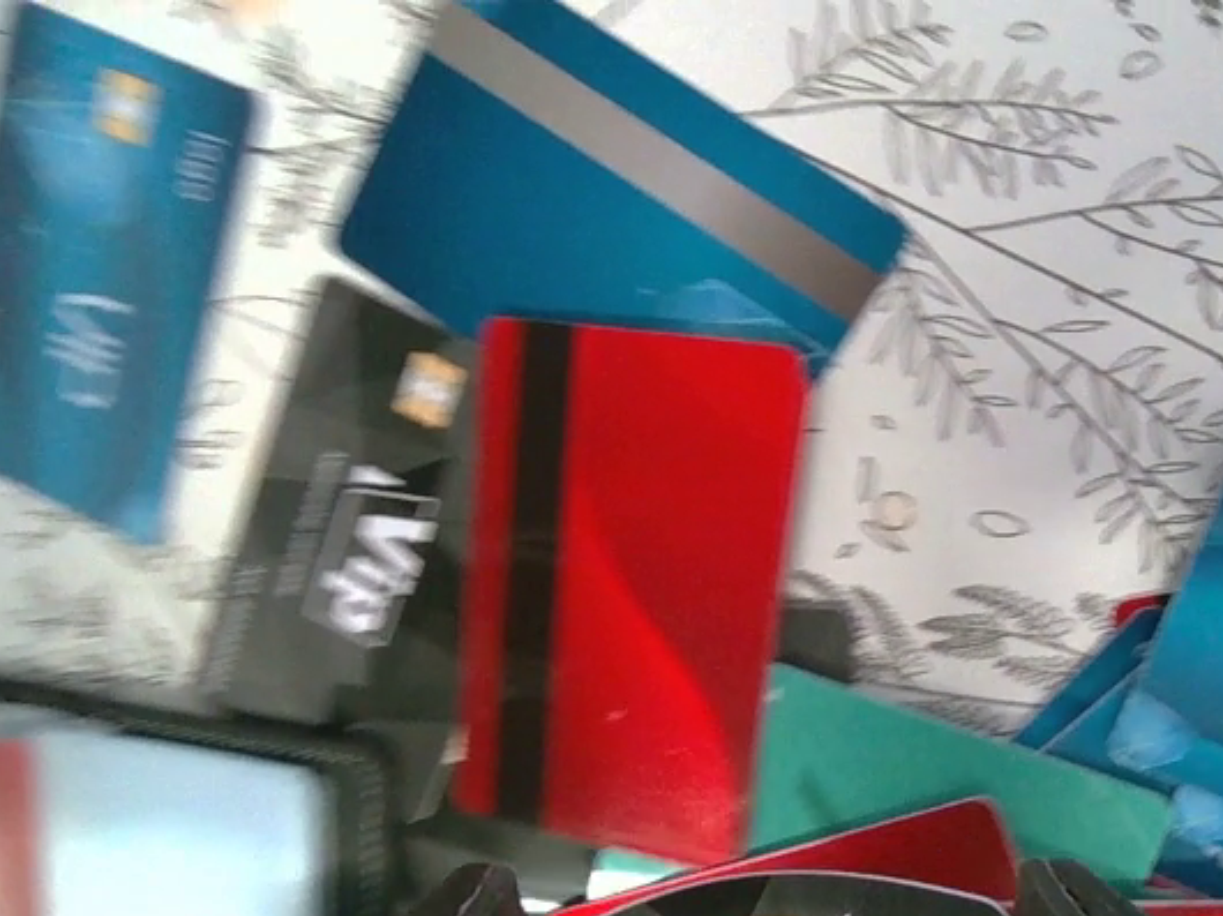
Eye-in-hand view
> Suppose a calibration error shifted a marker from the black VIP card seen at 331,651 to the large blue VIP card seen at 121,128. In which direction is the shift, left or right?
left
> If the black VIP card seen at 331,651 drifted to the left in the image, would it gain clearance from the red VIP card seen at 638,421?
yes
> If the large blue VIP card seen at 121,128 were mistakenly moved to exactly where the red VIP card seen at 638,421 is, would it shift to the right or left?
right
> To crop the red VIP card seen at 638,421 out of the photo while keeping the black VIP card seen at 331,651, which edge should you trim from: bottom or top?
top
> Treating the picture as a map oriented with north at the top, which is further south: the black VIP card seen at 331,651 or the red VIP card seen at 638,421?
the black VIP card
